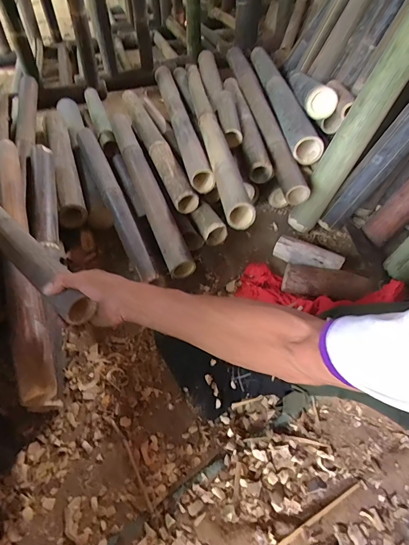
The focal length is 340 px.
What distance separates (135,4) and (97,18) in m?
0.173

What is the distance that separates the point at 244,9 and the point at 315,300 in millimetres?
1457

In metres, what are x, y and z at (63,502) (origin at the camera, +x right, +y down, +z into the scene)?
(-0.216, 0.350, 0.527)

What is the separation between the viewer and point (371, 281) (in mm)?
719

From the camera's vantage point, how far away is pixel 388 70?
683 millimetres

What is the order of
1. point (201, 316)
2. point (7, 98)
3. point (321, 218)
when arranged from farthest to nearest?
point (7, 98) > point (321, 218) > point (201, 316)

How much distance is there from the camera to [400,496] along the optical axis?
53.0 cm

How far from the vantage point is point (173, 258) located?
0.673m

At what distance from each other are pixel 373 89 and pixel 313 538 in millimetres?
796

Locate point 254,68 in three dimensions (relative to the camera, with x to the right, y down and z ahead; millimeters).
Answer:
(207, -842, 1372)

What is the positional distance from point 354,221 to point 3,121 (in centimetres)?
104.1

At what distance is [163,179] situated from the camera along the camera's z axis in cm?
83.8

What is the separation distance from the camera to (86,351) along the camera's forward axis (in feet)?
2.255

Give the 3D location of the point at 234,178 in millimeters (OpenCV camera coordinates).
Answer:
(54, -174, 620)

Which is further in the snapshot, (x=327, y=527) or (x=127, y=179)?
(x=127, y=179)

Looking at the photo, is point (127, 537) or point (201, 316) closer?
point (201, 316)

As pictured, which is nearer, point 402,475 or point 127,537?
point 127,537

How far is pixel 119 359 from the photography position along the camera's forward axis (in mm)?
667

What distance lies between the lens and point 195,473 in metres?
0.547

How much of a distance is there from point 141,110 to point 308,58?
709mm

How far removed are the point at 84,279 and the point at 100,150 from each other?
611 millimetres

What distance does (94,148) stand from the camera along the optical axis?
3.151 ft

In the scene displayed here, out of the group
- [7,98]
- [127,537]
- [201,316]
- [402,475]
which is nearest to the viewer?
[201,316]
